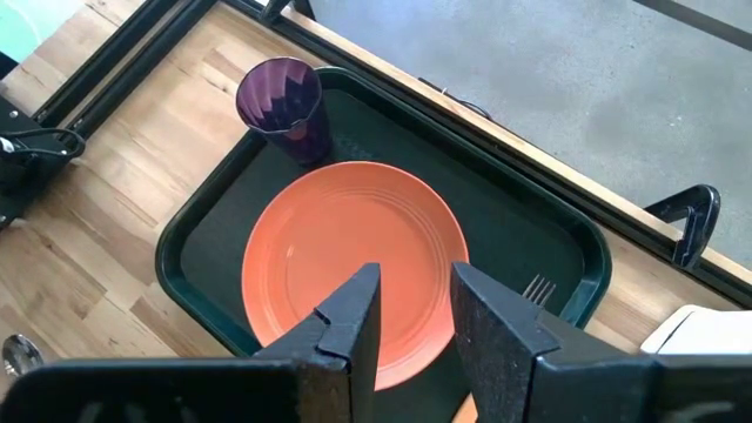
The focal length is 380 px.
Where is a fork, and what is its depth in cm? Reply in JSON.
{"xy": [538, 289], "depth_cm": 42.6}
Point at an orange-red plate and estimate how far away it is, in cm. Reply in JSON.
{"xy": [358, 213], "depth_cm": 45.9}
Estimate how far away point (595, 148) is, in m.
1.313
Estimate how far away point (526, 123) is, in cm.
136.0
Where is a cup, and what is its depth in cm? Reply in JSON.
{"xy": [280, 98], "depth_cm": 43.6}
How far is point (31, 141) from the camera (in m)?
0.495
